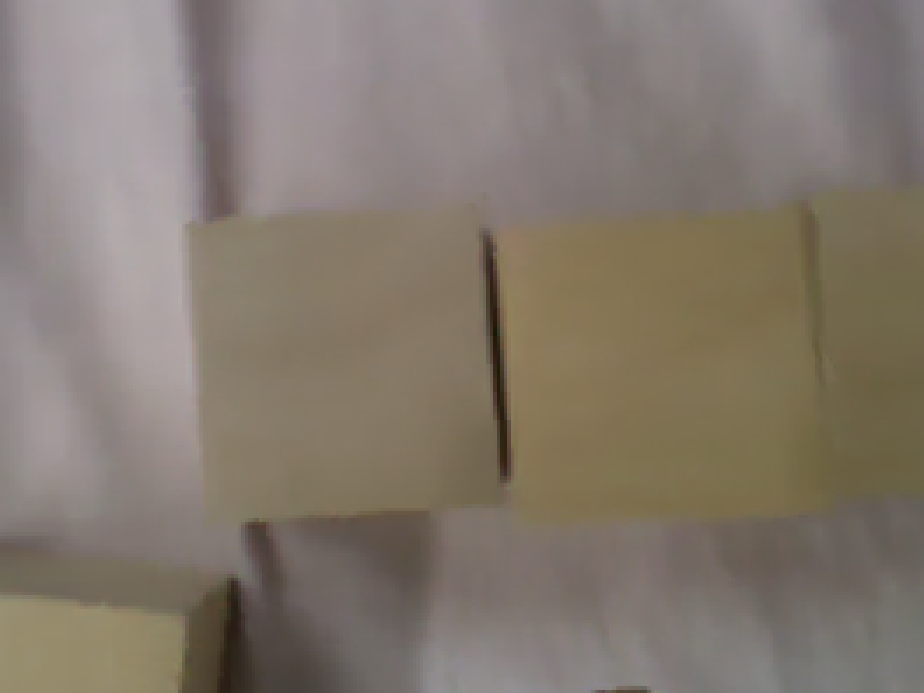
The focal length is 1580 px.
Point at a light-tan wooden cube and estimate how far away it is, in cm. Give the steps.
Position in the image: (348, 393)
Edge pixels: (335, 216), (355, 513)
Apparent size = √((355 - 335)² + (513 - 216)²) = 298 px
True size ≈ 5.8 cm
Distance = focal length × true size / apparent size = 1580 × 5.8 / 298 = 30.8 cm
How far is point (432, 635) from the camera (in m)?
0.358
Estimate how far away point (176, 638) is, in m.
0.304
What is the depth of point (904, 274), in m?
0.304
